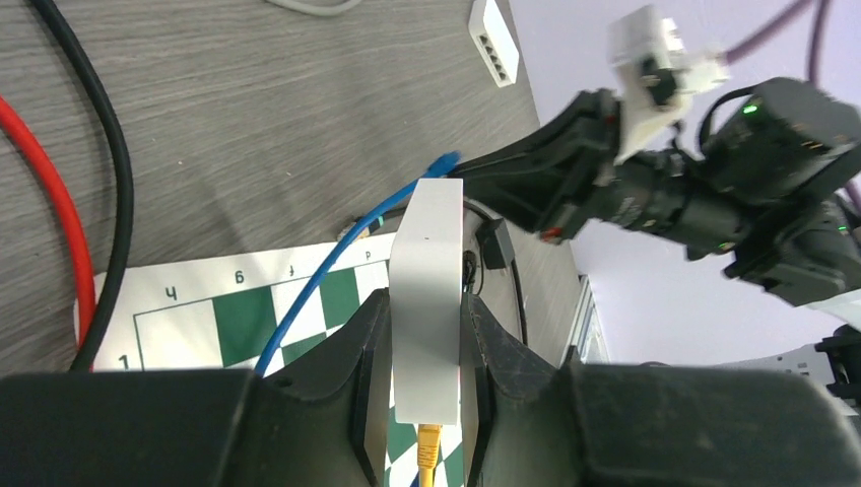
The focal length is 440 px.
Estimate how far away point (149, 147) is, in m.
0.209
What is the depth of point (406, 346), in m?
0.142
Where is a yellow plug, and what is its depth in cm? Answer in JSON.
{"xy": [429, 446], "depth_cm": 17.8}
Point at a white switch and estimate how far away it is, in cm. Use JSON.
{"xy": [427, 274], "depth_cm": 13.3}
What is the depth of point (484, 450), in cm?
6.9
